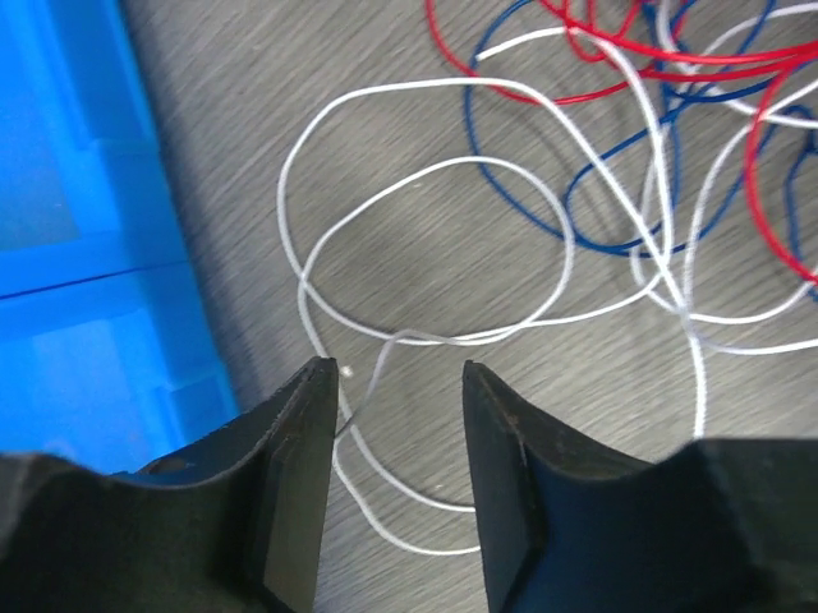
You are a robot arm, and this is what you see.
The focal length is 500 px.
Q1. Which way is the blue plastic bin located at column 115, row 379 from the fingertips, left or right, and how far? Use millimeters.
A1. 132 millimeters to the left.

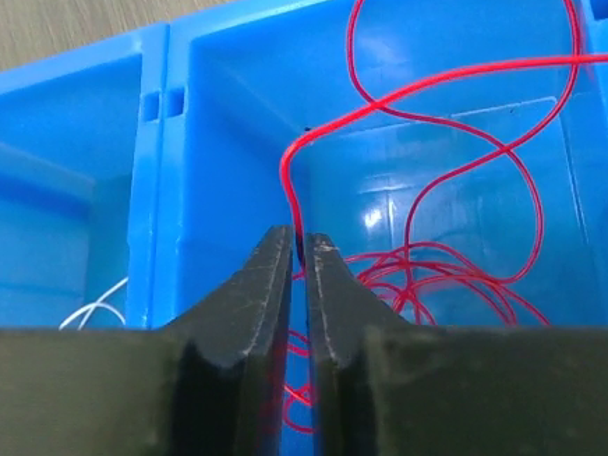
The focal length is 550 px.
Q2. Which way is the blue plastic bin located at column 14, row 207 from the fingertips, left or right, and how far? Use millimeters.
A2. 156 millimeters to the left.

